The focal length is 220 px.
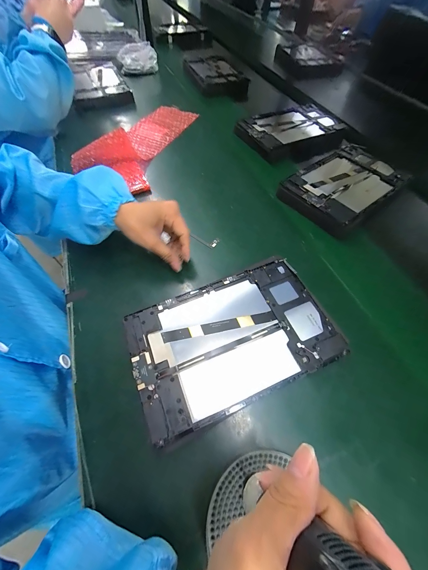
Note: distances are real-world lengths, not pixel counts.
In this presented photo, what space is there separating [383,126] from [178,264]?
35.35 inches

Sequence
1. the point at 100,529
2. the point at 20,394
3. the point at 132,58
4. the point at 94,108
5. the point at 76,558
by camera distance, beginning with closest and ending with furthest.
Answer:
the point at 76,558
the point at 100,529
the point at 20,394
the point at 94,108
the point at 132,58

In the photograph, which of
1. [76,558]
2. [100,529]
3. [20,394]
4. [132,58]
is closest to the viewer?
[76,558]

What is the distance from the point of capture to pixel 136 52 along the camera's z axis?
2.376ft

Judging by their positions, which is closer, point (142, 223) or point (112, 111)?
point (142, 223)

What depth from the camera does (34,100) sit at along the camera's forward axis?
46.4 cm

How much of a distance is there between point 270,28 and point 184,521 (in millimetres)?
1885

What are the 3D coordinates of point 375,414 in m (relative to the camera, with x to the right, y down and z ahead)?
(0.189, 0.152, 0.261)

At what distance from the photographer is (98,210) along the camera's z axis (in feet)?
0.943

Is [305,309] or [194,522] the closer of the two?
[194,522]

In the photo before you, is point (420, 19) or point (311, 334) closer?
point (311, 334)

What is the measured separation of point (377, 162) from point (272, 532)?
0.599 metres

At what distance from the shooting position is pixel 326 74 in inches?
30.33

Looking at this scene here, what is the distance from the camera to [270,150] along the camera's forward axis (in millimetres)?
497

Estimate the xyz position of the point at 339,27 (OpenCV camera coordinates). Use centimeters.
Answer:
(55.9, -115.3, 99.8)

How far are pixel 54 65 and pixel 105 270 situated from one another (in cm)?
50.4

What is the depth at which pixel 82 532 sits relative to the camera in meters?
0.191

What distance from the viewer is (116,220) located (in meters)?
0.295

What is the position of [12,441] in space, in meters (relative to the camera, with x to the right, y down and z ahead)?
(-0.204, 0.158, 0.226)

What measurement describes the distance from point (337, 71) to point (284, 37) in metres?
0.625

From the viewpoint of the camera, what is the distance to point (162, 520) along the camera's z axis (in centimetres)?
20.9

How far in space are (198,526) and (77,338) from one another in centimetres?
24.4

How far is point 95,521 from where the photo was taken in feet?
0.653
